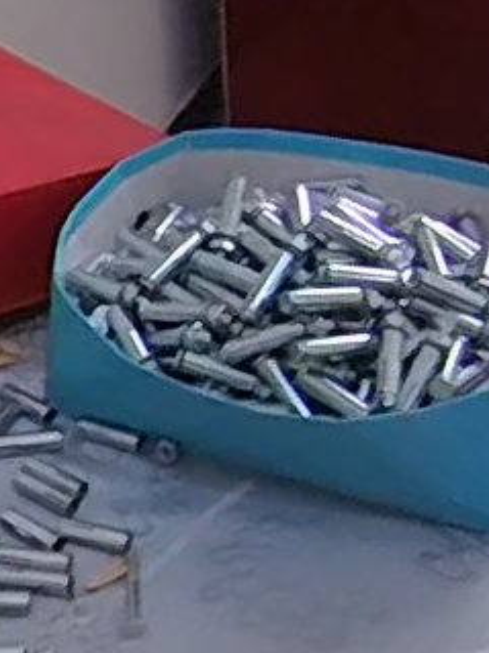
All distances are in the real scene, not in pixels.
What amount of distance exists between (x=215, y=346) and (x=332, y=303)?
6.4 centimetres

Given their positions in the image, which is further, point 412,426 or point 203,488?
point 203,488

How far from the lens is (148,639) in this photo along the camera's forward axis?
0.569m

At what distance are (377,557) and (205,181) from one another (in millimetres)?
302

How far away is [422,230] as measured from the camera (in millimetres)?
716

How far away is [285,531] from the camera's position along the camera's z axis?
2.035 feet

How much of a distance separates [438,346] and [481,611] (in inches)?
5.10

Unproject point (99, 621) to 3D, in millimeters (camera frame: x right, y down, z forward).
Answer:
(-71, 144, 579)

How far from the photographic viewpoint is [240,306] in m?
0.628

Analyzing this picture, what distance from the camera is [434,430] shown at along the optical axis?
57.2cm

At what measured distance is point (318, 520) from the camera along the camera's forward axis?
2.058 feet

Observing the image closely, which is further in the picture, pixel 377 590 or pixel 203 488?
pixel 203 488

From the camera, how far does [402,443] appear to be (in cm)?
58.1

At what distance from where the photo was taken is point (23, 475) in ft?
2.139

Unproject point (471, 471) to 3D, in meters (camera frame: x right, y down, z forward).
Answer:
(0.110, 0.071, 0.584)

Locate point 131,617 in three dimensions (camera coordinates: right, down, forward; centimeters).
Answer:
(-5.5, 14.2, 58.0)

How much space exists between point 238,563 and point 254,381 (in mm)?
93

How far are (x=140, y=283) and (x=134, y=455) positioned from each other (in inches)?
3.90

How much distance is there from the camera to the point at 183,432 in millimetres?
644

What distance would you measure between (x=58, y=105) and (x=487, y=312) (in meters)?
0.359
